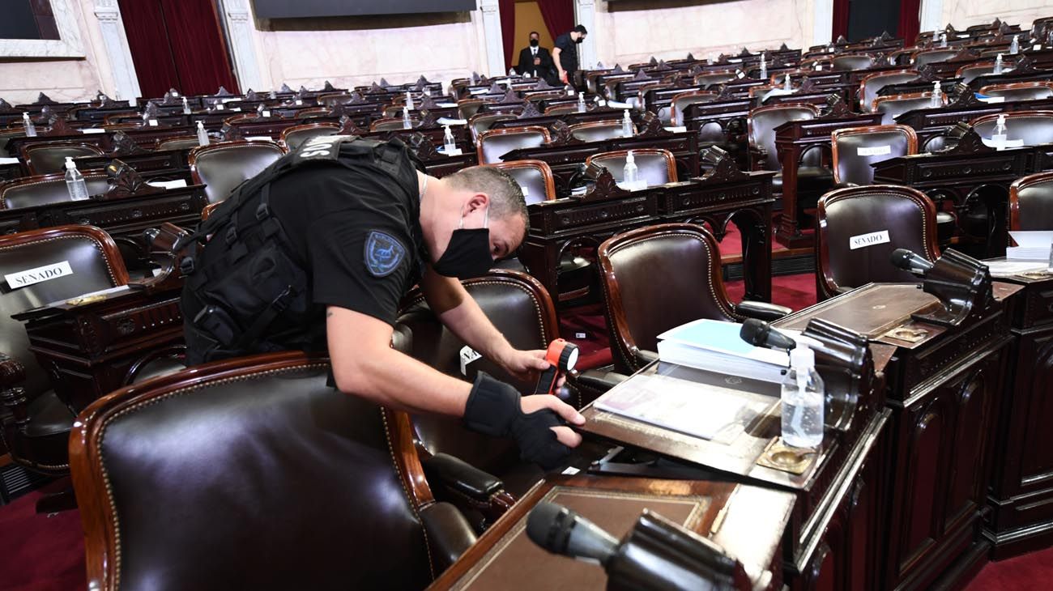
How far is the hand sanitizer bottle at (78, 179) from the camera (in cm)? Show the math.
Opposite edges: (69, 157), (80, 200)
True size across the view ~ 19.7 cm
Size in the image = sqrt((80 - 69)**2 + (200 - 157)**2) = 44 px
Focal length ~ 620 px
Distance = focal length * true size / size in the image = 620 * 19.7 / 44 = 277.6 cm
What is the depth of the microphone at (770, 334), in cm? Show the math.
Opposite edges: (741, 324), (796, 347)
True size across the view ~ 9.5 cm
Size in the image = sqrt((796 - 741)**2 + (347 - 324)**2) = 60 px
Distance = focal length * true size / size in the image = 620 * 9.5 / 60 = 98.2 cm
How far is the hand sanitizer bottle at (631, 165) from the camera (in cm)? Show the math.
Opposite edges: (630, 150), (630, 185)
True size across the view ~ 16.1 cm
Size in the image = 185 - 150 = 35 px
Distance = focal length * true size / size in the image = 620 * 16.1 / 35 = 285.2 cm
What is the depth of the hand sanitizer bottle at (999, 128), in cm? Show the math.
Opposite edges: (999, 114), (999, 148)
True size across the view ~ 16.8 cm
Size in the image = 148 - 114 = 34 px
Distance = focal length * true size / size in the image = 620 * 16.8 / 34 = 306.4 cm
